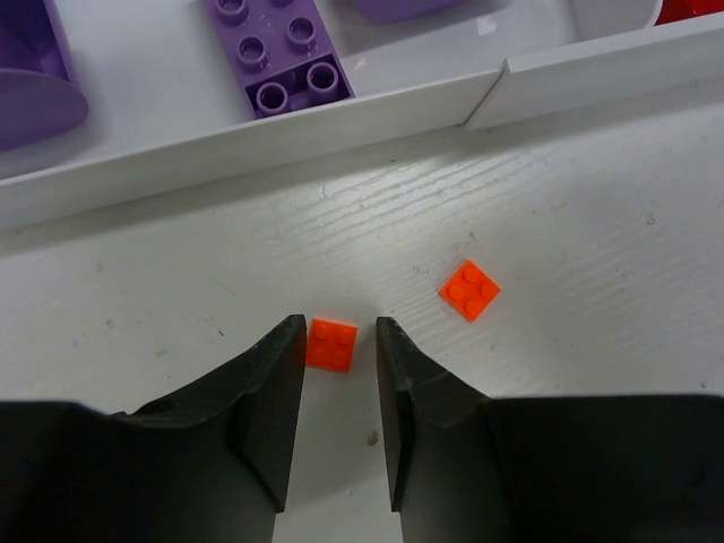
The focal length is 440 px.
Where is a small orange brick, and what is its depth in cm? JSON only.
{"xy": [468, 291], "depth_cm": 15.6}
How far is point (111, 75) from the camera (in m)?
0.15
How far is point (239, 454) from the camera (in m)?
0.07
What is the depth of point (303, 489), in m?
0.15
